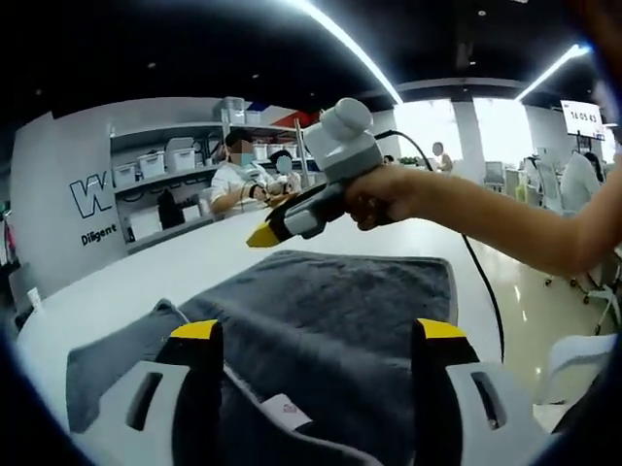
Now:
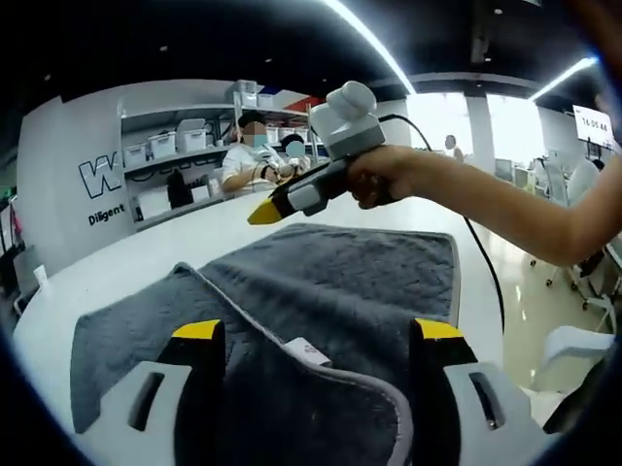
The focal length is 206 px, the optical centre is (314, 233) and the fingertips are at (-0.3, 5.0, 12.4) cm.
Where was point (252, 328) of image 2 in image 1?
[230, 381]
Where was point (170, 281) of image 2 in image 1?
[153, 318]
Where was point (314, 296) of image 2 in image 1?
[295, 342]
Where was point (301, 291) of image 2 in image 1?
[282, 336]
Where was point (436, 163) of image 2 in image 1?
[435, 182]
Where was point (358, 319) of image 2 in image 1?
[342, 371]
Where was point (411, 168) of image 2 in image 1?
[409, 189]
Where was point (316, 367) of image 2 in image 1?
[290, 432]
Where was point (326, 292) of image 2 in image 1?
[308, 338]
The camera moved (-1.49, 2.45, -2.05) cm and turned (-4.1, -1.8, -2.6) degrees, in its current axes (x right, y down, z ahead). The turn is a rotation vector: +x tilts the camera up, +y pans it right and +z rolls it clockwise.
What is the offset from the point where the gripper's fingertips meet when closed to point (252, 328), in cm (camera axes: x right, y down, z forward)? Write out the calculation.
Same point in image 1: (230, 381)
Lens distortion: too large to triangulate
Depth by eye ≈ 15.2 cm
Right of the camera ≈ -5.2 cm
Down from the camera ≈ 7.9 cm
From the fingertips = (right, down, depth) − fingertips = (-5.2, 7.9, 15.2) − (-0.3, 5.0, 12.4) = (-4.9, 2.9, 2.8) cm
Between the fingers? no
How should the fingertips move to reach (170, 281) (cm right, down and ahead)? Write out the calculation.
Same point in image 1: (153, 318)
Lens distortion: too large to triangulate
Depth by eye ≈ 23.6 cm
Right of the camera ≈ -20.6 cm
Down from the camera ≈ 6.9 cm
From the fingertips = (right, down, depth) − fingertips = (-20.6, 6.9, 23.6) − (-0.3, 5.0, 12.4) = (-20.3, 1.9, 11.2) cm
Between the fingers? no
